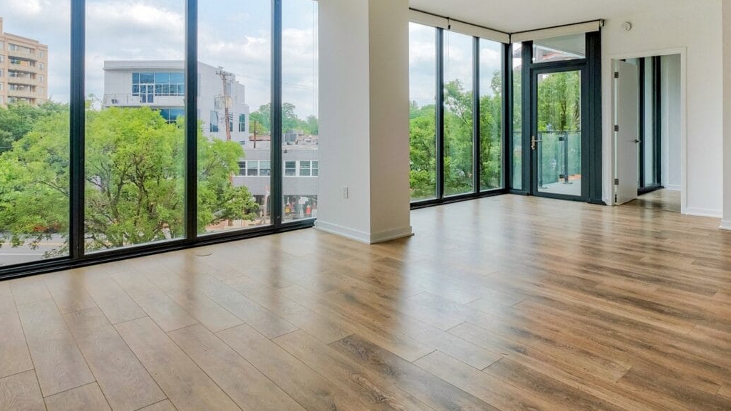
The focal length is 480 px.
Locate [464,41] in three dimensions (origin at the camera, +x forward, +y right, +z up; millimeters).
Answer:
(6893, 1468, 2438)

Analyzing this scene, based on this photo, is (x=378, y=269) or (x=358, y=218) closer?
(x=378, y=269)

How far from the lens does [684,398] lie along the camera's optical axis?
181 centimetres

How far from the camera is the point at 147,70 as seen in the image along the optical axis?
4.01 meters

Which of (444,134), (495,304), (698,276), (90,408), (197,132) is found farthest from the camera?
(444,134)

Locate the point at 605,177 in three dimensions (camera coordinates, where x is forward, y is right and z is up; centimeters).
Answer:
(674, 343, 41)

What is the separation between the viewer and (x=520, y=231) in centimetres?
486

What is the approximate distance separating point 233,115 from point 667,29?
17.9ft

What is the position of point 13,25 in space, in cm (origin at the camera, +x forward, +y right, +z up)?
(341, -254, 130)

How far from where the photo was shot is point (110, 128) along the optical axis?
388 centimetres

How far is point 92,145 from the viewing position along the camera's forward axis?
380cm

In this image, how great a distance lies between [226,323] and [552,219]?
419 cm

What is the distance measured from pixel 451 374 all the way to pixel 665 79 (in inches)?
352

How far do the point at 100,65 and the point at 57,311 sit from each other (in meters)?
2.03

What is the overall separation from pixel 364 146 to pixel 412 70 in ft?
7.49

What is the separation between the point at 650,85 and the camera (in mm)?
8489

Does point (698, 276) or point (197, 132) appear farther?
point (197, 132)

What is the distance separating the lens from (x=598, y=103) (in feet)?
22.1

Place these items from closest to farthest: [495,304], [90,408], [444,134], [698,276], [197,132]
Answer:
[90,408]
[495,304]
[698,276]
[197,132]
[444,134]

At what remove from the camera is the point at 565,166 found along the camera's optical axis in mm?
7262

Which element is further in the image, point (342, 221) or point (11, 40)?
point (342, 221)

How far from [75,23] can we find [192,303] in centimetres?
245

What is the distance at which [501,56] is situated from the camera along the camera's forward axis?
24.6ft
